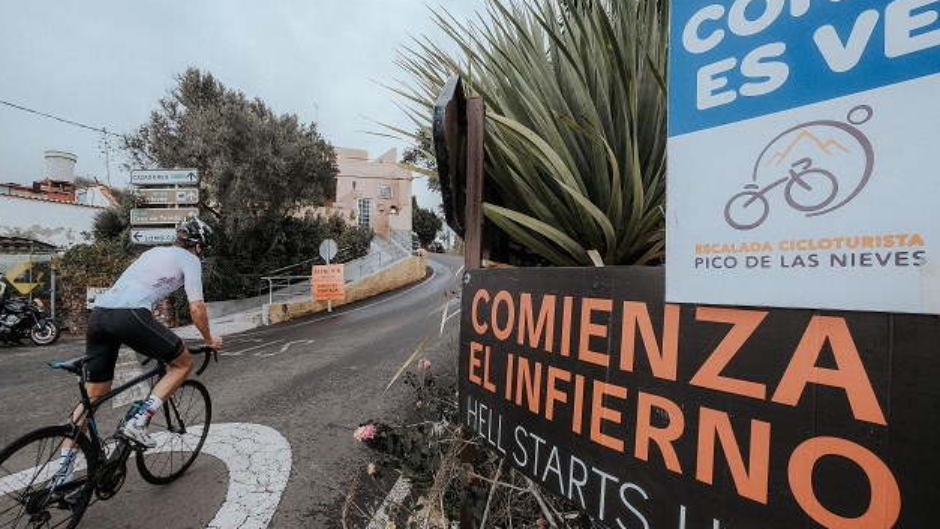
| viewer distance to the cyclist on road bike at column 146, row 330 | 2.897 m |
